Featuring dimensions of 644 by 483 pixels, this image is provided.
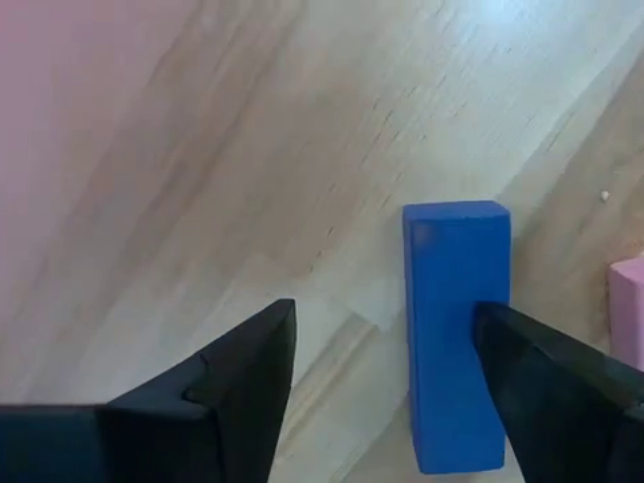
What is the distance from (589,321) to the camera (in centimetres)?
11.6

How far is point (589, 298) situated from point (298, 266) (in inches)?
3.16

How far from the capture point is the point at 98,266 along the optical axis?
116 mm

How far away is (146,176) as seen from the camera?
10.9 cm

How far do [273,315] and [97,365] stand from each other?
6.3 centimetres

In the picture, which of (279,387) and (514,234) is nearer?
(279,387)

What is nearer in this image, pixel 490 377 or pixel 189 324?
pixel 490 377

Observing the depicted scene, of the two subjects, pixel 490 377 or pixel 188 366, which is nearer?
pixel 188 366

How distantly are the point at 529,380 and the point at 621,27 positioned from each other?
83mm

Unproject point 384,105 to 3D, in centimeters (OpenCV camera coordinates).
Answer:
(1.5, -3.2, 10.2)

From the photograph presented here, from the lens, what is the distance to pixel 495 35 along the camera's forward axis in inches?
3.81

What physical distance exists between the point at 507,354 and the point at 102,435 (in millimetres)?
77

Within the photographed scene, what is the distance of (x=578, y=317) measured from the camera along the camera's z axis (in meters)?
0.115

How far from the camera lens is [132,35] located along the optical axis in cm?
10.0

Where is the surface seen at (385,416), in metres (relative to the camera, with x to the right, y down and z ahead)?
(0.019, 0.052, 0.127)

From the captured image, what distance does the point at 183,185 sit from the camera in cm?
10.9

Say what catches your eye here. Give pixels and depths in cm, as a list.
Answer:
- blue block (455,329): 10.3 cm

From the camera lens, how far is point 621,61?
0.097 metres
